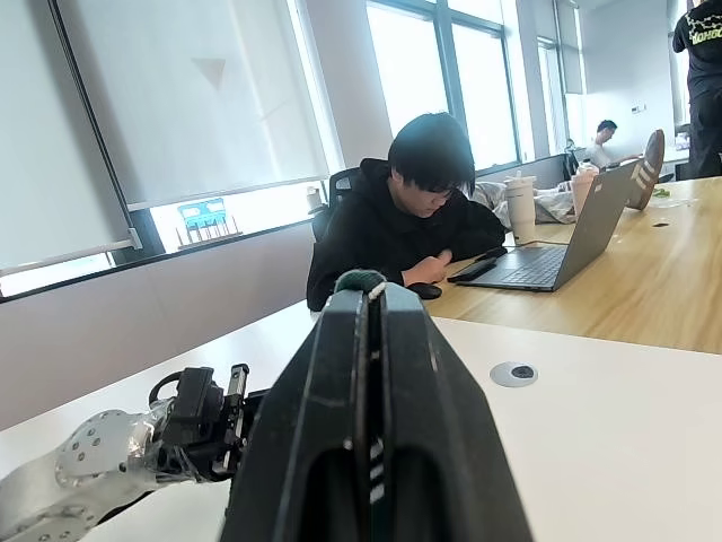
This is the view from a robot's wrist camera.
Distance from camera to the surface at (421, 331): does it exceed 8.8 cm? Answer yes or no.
No.
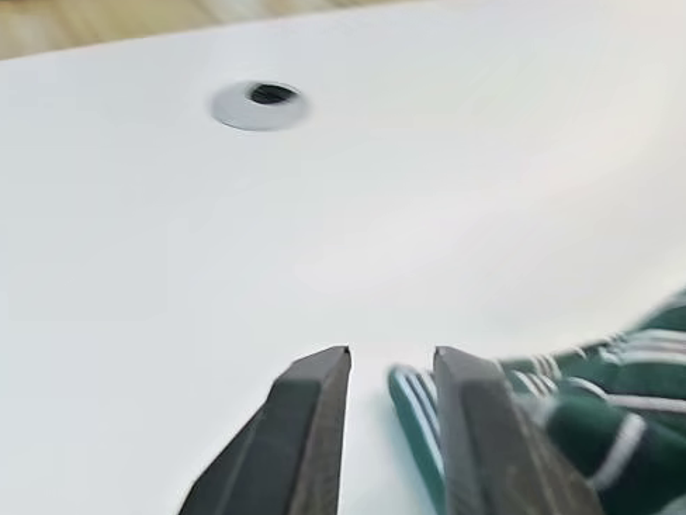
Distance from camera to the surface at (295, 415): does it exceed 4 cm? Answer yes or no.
Yes.
